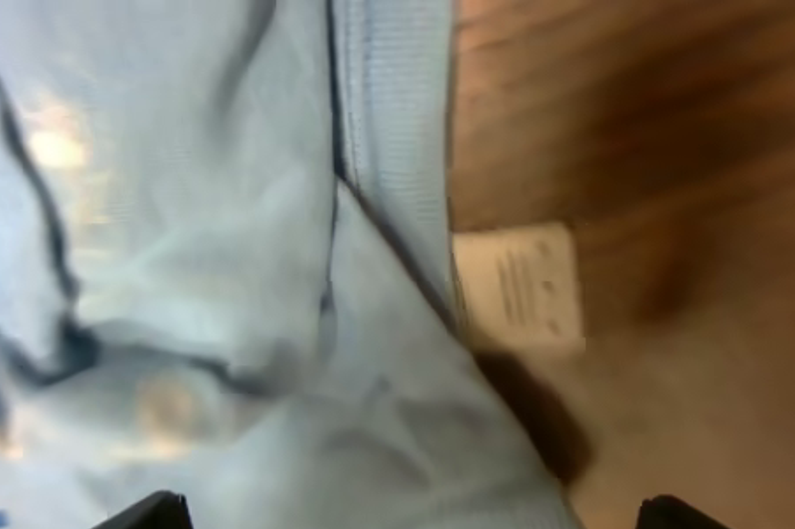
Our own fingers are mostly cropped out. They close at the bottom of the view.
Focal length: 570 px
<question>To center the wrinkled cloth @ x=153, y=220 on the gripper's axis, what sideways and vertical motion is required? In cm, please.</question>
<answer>5.1 to the left, 4.1 up</answer>
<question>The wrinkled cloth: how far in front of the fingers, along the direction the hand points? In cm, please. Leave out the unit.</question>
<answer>3.8</answer>
